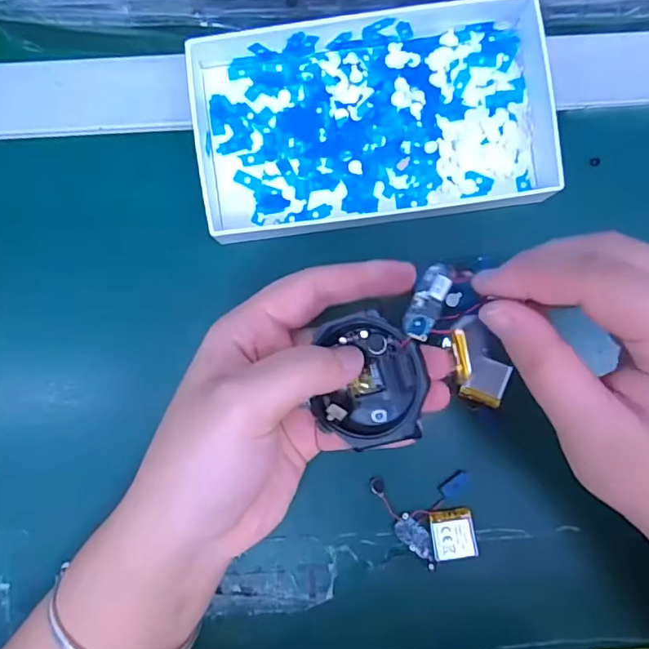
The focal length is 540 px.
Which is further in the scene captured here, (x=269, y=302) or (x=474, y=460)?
(x=474, y=460)

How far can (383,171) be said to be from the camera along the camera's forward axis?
28.7 centimetres

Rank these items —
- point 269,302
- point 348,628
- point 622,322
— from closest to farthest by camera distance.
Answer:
point 622,322
point 269,302
point 348,628

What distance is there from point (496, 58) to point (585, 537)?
251mm

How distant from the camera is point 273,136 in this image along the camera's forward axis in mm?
288

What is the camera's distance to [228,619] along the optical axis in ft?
0.919

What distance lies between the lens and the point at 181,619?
214 millimetres

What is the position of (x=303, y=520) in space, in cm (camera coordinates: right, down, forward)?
(-1.1, 10.3, 28.4)

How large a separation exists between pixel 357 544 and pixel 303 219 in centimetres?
17.2

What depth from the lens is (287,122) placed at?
0.944ft

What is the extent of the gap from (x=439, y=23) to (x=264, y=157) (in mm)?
115

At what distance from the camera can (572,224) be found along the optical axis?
0.302 meters

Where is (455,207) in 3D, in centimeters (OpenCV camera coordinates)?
(7.0, -6.2, 28.9)

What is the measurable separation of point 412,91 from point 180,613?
0.876 ft

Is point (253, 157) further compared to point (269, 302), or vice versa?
point (253, 157)

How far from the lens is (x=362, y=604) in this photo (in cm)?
27.8

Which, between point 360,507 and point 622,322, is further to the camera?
point 360,507

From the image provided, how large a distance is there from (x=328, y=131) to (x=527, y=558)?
0.803ft

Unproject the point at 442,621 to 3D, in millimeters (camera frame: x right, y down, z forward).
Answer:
(60, 151, 277)

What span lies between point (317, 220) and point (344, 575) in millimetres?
185

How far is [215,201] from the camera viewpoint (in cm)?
28.8

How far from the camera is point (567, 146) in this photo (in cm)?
29.5

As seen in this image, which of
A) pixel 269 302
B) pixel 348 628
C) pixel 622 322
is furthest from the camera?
pixel 348 628
